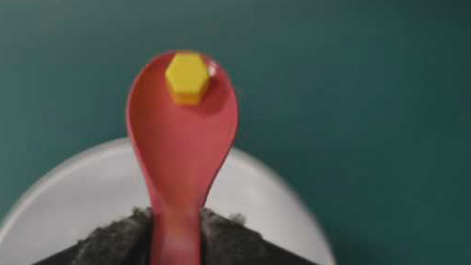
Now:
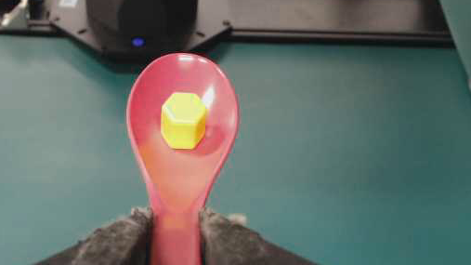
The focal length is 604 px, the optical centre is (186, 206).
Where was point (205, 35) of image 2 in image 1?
out of view
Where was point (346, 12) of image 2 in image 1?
out of view
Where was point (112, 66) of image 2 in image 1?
out of view
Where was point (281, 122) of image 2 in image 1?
out of view
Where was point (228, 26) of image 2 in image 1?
out of view
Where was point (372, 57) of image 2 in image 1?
out of view
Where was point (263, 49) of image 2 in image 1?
out of view
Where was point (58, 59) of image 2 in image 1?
out of view
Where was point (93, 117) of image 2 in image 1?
out of view
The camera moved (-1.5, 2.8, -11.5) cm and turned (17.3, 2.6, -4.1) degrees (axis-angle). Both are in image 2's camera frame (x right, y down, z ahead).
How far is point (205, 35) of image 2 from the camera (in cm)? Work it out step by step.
Same point in image 1: out of view, so can't triangulate
Depth ≈ 66.2 cm
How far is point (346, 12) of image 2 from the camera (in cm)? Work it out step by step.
Same point in image 1: out of view, so can't triangulate
Depth ≈ 76.9 cm
